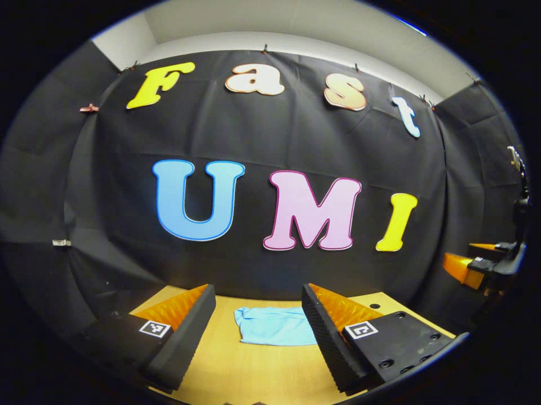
Q1. I want the one farther from the camera, the surface at (x=288, y=280) or the light blue shirt located at (x=269, y=324).
A1. the surface at (x=288, y=280)

Q2. Determine the distance from the surface at (x=266, y=212) to the light blue shirt located at (x=269, y=324). In inches, please.
A2. ~18.7 inches

Q3. Is the surface at (x=246, y=155) in excess of 10 inches from the lens? Yes or no?
A3. yes

